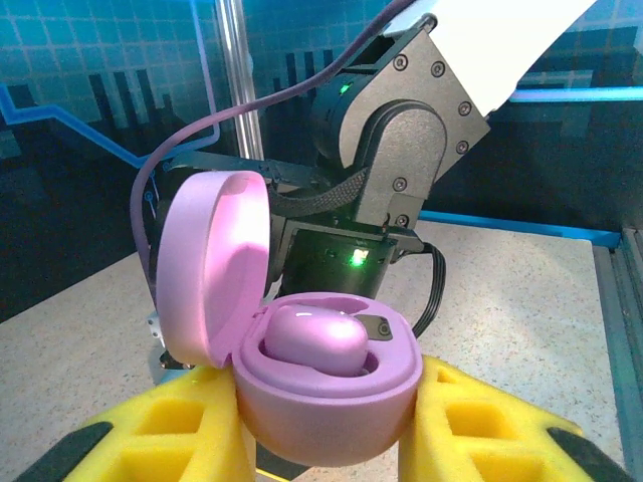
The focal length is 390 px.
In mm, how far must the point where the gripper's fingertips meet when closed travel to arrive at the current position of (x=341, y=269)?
109

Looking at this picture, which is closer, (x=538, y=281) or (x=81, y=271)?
(x=538, y=281)

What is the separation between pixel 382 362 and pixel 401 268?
0.509 metres

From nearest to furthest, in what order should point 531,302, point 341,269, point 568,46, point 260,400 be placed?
point 260,400, point 341,269, point 531,302, point 568,46

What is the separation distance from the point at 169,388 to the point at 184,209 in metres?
0.035

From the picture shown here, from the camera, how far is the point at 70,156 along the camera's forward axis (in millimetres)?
584

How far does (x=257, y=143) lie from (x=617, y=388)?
0.777 meters

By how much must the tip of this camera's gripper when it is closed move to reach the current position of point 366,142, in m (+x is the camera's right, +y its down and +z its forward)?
(0.018, -0.076, 0.073)

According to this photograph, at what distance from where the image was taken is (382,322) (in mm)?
91

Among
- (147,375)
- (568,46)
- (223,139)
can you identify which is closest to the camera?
(147,375)

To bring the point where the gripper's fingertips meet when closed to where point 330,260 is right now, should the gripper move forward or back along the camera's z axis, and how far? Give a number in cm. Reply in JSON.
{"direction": "forward", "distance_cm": 10.7}

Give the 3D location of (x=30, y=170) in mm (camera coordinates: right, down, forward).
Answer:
(-406, -98, 540)

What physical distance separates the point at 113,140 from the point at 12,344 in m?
0.337

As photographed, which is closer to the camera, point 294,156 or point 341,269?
point 341,269

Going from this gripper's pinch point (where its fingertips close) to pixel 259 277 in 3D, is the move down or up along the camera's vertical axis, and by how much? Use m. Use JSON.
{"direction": "up", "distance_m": 0.024}

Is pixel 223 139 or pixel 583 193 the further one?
pixel 223 139

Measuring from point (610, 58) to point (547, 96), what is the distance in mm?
87

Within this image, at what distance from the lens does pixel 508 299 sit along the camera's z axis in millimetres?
481

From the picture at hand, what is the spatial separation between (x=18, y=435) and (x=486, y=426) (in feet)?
1.480

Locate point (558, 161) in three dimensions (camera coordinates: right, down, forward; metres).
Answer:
(0.386, -0.129, 0.632)

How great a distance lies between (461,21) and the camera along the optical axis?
16.3 centimetres

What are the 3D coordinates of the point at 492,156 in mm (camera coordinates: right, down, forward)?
(298, -147, 677)

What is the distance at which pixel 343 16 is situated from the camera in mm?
703

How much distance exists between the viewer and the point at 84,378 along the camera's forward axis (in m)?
0.421

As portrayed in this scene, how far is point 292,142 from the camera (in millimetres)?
867

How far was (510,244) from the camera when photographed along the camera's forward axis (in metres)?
0.608

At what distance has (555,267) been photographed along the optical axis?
53.8 centimetres
